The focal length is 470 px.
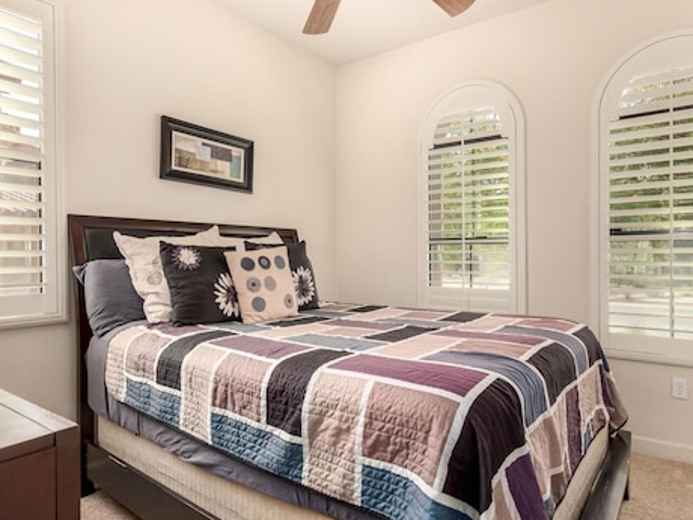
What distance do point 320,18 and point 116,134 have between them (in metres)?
1.26

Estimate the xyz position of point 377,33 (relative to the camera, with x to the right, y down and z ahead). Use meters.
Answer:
(0.23, -1.68, 3.47)

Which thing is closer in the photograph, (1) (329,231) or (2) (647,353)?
(2) (647,353)

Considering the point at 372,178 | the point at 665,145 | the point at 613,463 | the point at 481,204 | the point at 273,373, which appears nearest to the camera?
the point at 273,373

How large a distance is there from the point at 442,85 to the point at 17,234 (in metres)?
2.81

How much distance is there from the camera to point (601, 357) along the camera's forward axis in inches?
82.4

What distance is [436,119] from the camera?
3445mm

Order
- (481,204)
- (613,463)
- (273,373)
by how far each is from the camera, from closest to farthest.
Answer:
(273,373), (613,463), (481,204)

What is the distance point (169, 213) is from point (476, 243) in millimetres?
2016

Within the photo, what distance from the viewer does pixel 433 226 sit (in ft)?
11.4

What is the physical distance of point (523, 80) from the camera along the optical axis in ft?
10.1

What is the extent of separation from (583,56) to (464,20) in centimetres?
85

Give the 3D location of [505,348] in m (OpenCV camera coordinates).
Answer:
(0.54, 0.30, 1.59)

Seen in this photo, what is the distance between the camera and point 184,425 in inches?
65.0

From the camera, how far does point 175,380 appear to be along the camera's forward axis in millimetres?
1702

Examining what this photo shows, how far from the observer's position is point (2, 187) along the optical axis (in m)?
2.16

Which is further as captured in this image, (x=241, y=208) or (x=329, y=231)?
(x=329, y=231)

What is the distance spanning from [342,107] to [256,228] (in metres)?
1.42

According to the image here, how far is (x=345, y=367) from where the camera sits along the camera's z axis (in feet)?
4.50

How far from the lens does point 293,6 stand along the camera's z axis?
3.13 metres

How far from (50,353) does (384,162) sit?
2.58 meters

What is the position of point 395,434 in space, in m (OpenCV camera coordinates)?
(0.12, 0.42, 1.13)
